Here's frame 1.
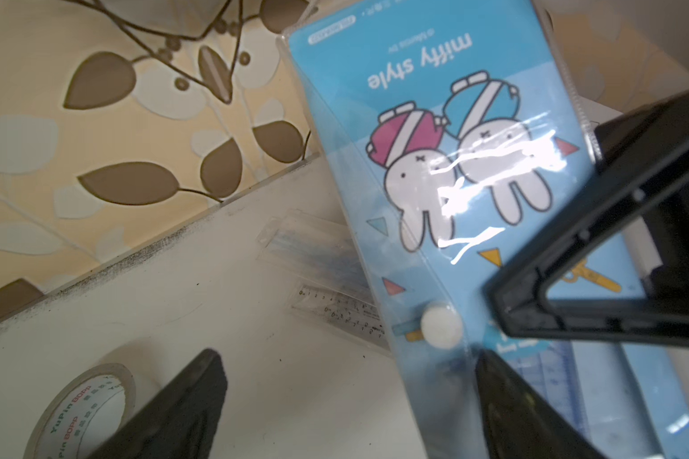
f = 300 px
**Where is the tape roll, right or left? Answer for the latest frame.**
Left

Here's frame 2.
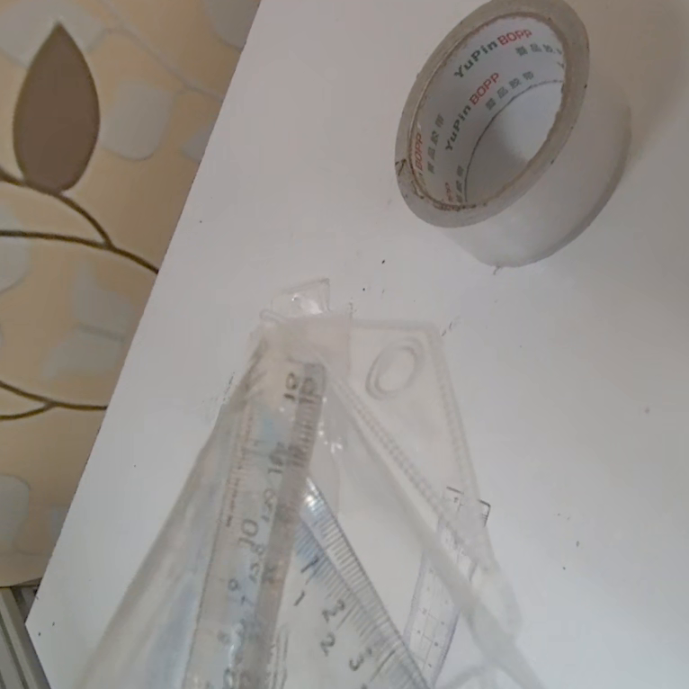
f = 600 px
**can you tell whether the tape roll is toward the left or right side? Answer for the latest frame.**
Right

